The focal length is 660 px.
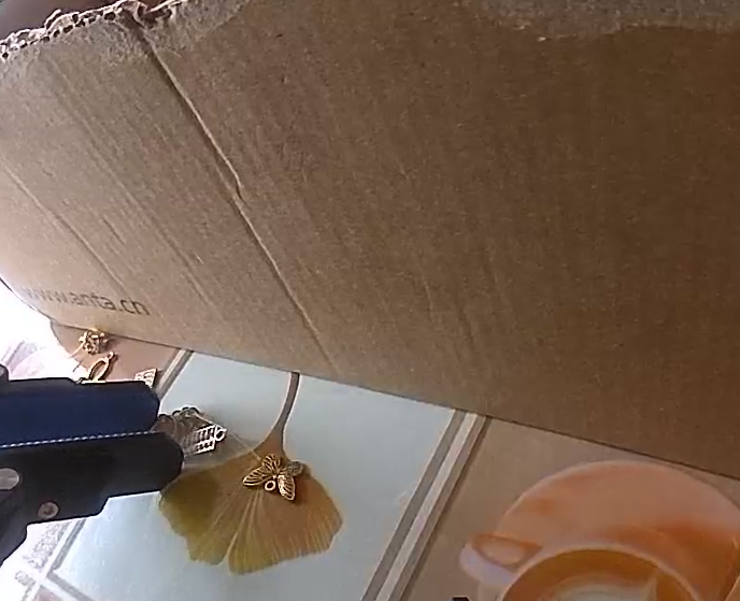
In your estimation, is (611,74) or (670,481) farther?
(670,481)

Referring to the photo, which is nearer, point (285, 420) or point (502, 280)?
point (502, 280)

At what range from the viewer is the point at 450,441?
15.7 cm

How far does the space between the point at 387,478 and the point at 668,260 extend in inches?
3.50

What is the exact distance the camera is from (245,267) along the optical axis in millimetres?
152

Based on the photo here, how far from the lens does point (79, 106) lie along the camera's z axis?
4.96 inches

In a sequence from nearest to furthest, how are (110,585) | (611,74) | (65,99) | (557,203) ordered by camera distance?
(611,74), (557,203), (65,99), (110,585)

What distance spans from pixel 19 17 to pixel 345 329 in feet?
0.70

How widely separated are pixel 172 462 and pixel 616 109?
129 mm

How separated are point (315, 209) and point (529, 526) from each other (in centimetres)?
8.0

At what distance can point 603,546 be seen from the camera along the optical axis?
12.7 centimetres

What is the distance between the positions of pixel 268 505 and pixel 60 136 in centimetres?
10.4

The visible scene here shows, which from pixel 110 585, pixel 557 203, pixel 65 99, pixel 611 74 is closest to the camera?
pixel 611 74

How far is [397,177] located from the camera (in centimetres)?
10.8

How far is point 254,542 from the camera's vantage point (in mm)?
155

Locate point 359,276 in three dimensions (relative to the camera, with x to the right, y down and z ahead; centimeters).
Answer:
(-0.2, -0.5, 13.5)

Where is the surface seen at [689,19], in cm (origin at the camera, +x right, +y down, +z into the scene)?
(3.4, -3.4, 6.5)

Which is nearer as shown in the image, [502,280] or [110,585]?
[502,280]

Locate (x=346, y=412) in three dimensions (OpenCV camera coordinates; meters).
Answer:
(-0.006, 0.029, 0.173)

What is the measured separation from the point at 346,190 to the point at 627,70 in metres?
0.06

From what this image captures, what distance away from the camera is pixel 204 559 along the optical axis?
156 mm

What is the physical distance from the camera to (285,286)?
152 mm

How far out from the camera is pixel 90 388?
15.4 centimetres
